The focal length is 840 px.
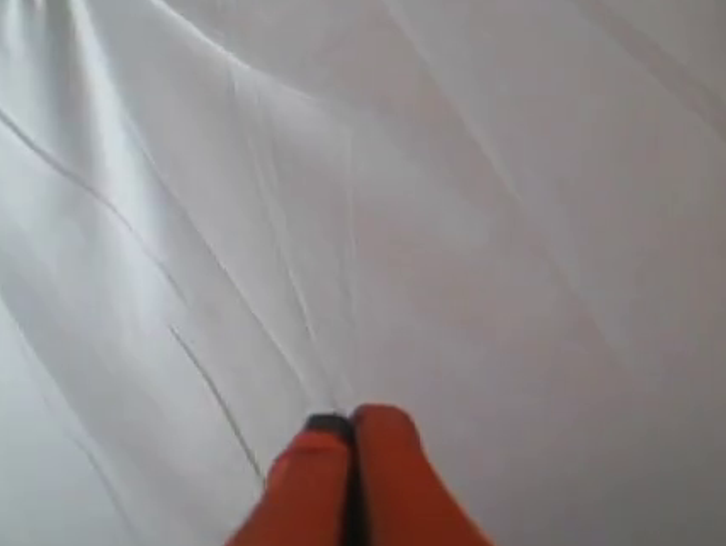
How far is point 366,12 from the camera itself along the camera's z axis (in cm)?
76.4

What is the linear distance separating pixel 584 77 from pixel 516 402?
0.989 ft

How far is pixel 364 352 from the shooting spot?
822 millimetres

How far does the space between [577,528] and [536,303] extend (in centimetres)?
21.7

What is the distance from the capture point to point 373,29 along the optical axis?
76.4cm

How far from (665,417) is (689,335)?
7.8 centimetres

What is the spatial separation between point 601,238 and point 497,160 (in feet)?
0.375

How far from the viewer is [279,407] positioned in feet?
2.821

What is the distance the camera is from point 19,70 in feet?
2.881

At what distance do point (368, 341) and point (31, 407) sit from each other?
0.403 metres

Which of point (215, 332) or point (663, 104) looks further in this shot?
point (215, 332)

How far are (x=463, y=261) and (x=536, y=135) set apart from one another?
132 millimetres

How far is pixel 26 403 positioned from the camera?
3.096 ft

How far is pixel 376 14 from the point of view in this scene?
76.1 centimetres

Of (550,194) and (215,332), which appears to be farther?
(215,332)

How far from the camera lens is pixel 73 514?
95.4 cm

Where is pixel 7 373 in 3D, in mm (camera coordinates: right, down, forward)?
(-396, 112, 942)

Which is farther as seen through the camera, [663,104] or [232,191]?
[232,191]

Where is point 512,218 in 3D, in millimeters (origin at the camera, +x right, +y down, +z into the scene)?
(135, -49, 757)

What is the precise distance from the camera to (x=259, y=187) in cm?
82.2

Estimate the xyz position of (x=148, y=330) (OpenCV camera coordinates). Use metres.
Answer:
(-0.226, 0.061, 0.885)
